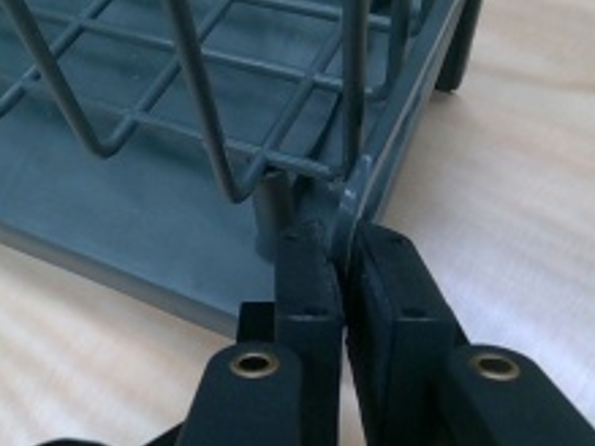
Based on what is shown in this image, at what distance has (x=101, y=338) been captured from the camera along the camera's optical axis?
0.143 m

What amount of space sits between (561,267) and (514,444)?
9.5cm

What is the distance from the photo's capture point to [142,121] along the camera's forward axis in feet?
0.405

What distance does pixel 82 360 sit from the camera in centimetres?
14.1

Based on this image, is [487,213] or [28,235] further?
[487,213]

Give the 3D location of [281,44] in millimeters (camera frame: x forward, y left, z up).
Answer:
(146, 4, 43)

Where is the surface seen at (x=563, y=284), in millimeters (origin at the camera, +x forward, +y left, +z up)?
(139, -63, -14)

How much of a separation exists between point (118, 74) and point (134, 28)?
0.018 metres

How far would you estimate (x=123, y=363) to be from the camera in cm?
14.0

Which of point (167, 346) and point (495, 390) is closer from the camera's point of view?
point (495, 390)

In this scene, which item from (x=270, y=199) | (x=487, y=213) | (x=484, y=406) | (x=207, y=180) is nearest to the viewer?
(x=484, y=406)

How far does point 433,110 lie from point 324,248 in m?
0.091

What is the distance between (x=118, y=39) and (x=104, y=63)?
0.010m

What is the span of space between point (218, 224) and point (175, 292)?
1.6 centimetres

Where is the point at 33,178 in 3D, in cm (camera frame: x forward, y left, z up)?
(13.4, 6.0, 1.0)

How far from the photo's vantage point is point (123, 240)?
11.8cm

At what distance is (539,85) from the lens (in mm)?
168

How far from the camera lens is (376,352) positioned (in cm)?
7.7

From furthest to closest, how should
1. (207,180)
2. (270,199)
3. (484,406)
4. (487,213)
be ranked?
(487,213) → (207,180) → (270,199) → (484,406)

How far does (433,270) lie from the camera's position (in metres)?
0.144

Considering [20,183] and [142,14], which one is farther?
[142,14]

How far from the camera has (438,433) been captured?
0.235 ft

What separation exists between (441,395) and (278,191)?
0.046 m
